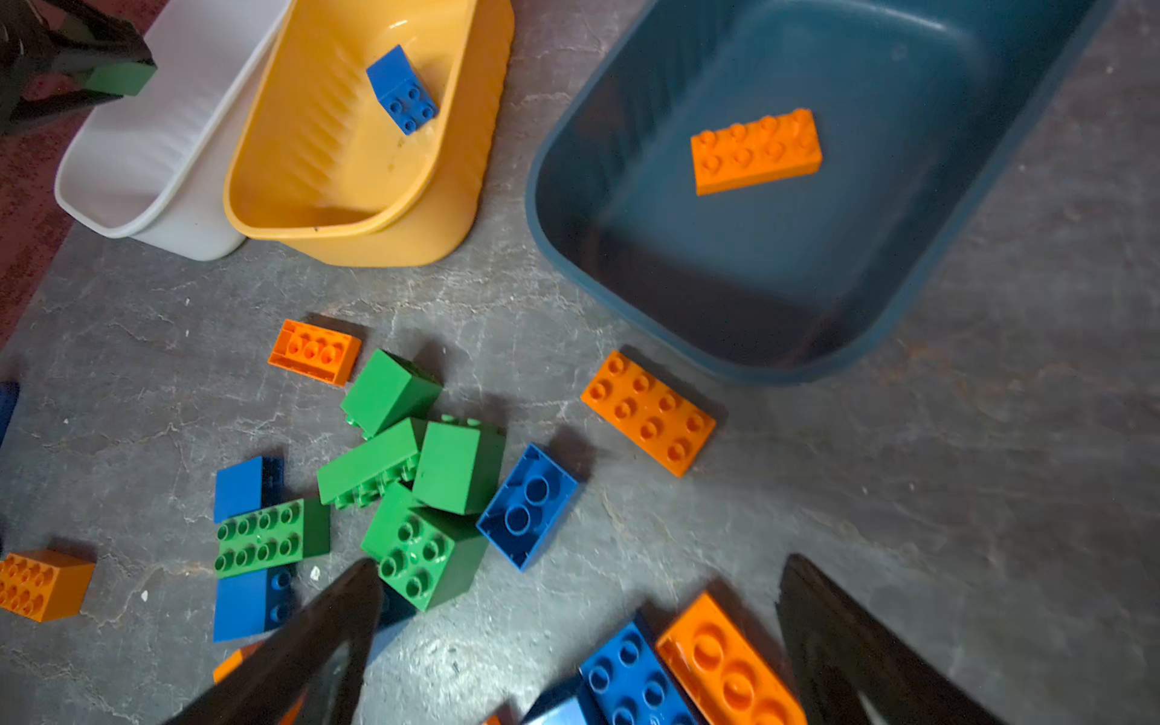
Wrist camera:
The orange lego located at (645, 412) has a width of 3.2 centimetres.
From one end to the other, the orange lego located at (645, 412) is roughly 6.3 centimetres.
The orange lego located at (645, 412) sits 20.8 centimetres from the camera.
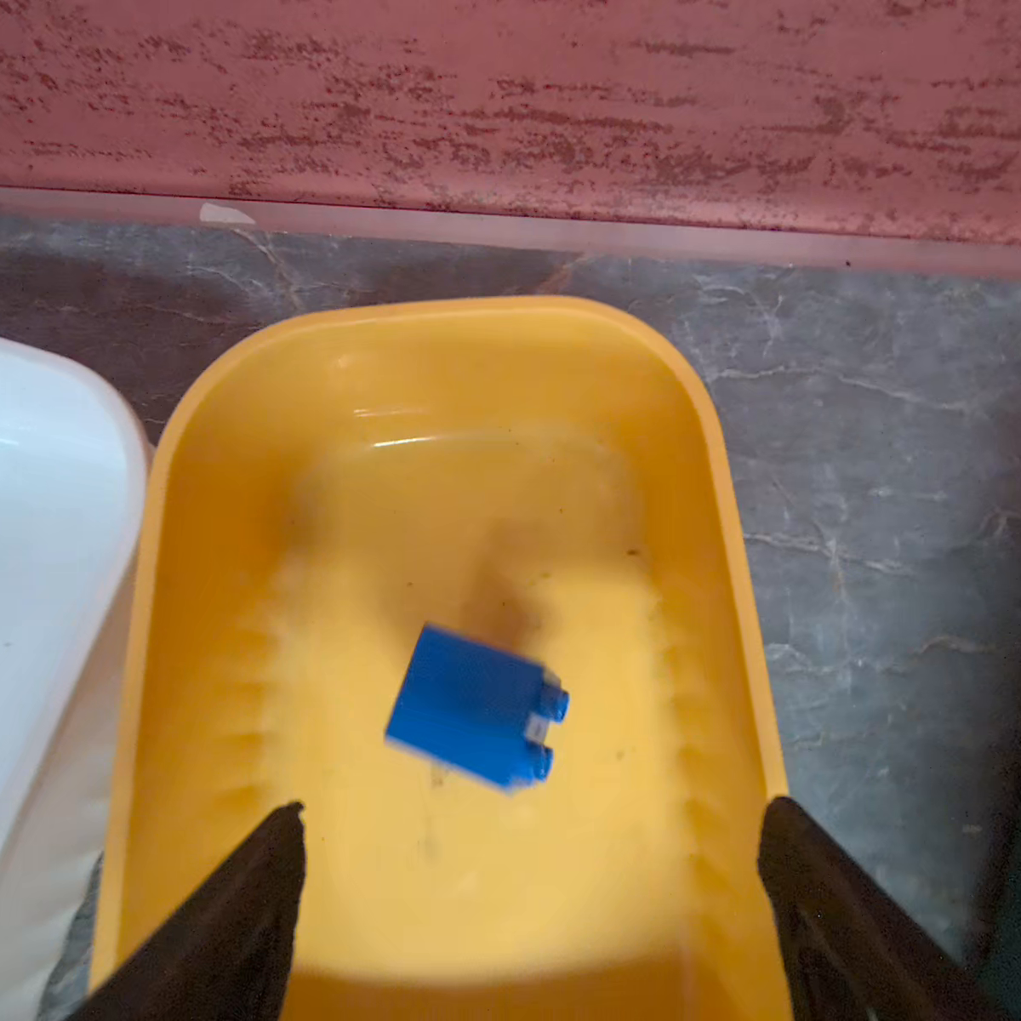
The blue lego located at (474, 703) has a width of 4.6 centimetres.
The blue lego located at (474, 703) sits 17.3 centimetres from the camera.
